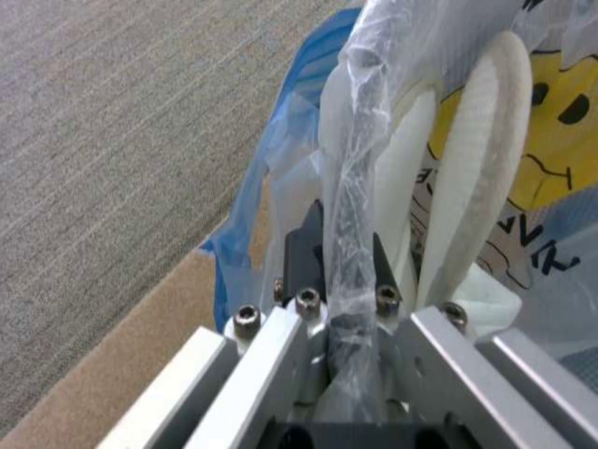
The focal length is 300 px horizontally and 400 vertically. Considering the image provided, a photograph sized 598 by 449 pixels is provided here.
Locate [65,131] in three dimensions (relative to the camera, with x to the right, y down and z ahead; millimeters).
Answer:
(-468, -138, 612)

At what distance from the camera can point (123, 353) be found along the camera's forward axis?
44.2cm

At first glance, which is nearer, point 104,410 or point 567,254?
point 567,254

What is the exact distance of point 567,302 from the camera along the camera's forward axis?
19.6 centimetres

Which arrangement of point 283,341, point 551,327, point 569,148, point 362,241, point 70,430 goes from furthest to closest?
point 70,430
point 551,327
point 569,148
point 362,241
point 283,341

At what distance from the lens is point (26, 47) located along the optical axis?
2.344 ft

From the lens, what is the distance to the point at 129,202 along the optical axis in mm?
539

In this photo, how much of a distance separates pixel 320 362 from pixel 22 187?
0.703m

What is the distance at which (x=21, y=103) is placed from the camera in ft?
2.124

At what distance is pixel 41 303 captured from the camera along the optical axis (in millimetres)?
480

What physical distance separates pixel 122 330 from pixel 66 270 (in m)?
0.141

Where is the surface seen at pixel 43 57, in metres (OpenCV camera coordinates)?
(-0.582, -0.282, 0.699)

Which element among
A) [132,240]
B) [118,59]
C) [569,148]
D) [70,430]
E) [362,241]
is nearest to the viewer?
[362,241]

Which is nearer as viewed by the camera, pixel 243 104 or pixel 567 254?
pixel 567 254

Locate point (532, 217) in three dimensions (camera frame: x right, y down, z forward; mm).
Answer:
(154, -3, 201)

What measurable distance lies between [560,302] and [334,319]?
0.192 metres

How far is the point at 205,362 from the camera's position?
0.253 feet

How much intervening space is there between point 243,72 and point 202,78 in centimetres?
8.8

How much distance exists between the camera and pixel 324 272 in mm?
111

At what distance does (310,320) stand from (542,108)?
169 mm

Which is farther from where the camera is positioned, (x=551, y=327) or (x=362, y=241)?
(x=551, y=327)

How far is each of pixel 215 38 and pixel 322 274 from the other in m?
0.695

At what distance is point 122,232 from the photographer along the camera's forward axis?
0.519 meters
